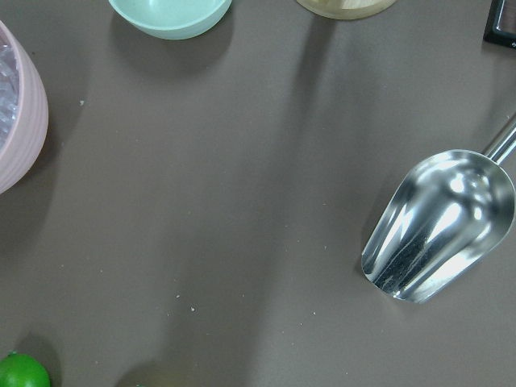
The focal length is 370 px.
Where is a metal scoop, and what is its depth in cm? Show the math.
Position in the image: (450, 211)
Opposite edges: (416, 165), (486, 252)
Span in the image = sqrt((486 - 416)^2 + (252 - 165)^2) = 112 px
True span ≈ 9.7 cm
Distance from the camera = focal length * true span / span in the image = 370 * 9.7 / 112 = 32.0 cm
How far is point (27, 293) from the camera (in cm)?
37.8
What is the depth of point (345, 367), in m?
0.351
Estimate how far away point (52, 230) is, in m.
0.385
